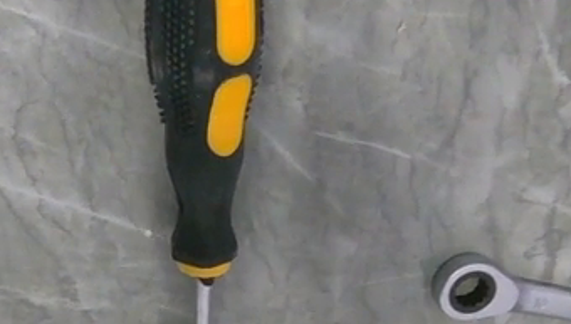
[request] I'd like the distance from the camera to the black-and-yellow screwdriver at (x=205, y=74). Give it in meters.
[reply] 0.184 m, roughly.
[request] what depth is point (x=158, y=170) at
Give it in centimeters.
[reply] 22.1 cm or so.
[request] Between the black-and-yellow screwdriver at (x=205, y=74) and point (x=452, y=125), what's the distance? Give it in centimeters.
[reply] Approximately 8.5 cm.
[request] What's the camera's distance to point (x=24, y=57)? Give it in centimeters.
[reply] I'd say 20.3 cm.
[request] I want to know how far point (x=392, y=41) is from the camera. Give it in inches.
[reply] Maybe 8.7 in.
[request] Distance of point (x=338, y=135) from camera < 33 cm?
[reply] yep
